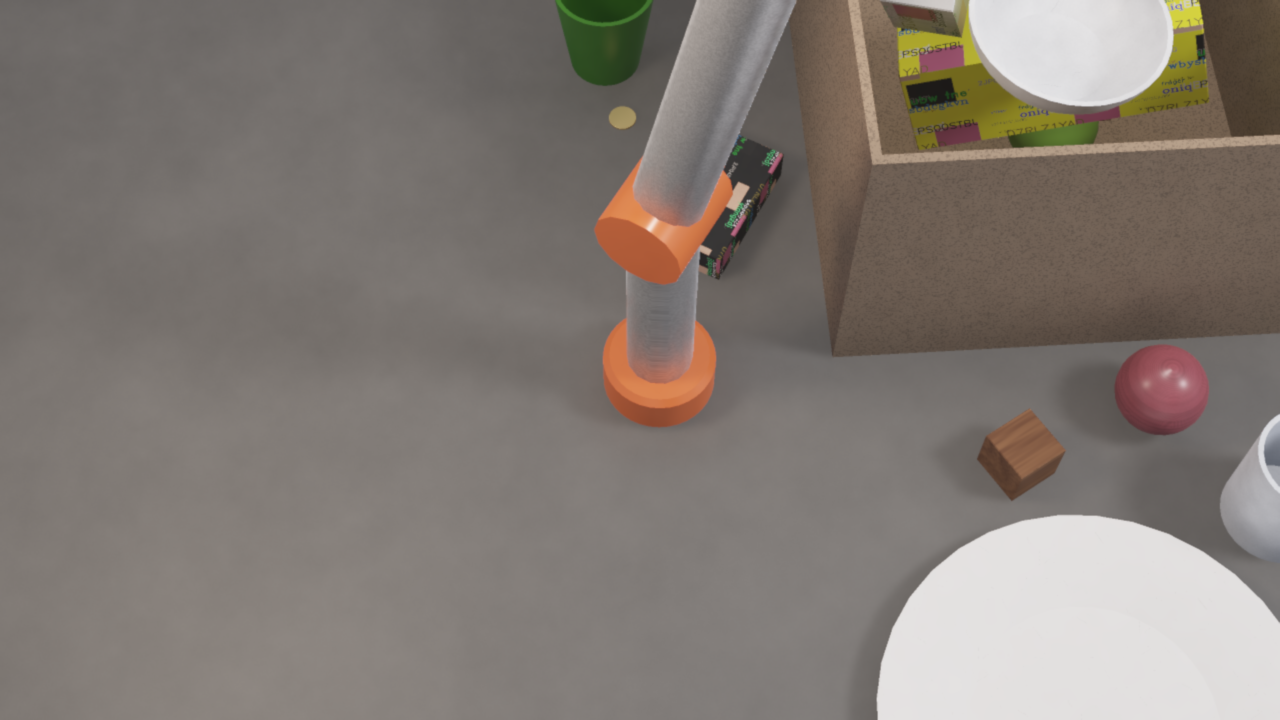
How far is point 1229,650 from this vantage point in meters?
1.08

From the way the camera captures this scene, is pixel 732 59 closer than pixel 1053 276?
Yes

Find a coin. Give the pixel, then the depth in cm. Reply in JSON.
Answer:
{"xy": [622, 118], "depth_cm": 126.6}

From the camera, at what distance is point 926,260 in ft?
3.54

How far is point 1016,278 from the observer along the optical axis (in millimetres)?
1106

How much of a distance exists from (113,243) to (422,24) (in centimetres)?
26.9

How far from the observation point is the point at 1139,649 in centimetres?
108.4

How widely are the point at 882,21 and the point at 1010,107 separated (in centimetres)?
17.3

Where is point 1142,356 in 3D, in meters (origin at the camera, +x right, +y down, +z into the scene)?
(0.310, -0.002, 1.126)

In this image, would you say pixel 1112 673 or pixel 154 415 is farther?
pixel 154 415

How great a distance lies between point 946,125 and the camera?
3.883 ft

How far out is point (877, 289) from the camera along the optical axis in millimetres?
1107

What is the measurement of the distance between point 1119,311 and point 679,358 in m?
0.28

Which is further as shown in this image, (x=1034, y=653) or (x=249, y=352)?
(x=249, y=352)

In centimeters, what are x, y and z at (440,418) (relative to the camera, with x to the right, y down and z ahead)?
(-12.6, 3.7, 115.8)

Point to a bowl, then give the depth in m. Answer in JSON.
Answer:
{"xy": [1072, 49], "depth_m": 1.113}

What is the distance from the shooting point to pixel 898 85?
1.28 metres

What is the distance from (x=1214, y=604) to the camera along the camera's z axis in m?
1.09

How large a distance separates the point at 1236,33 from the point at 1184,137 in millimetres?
77
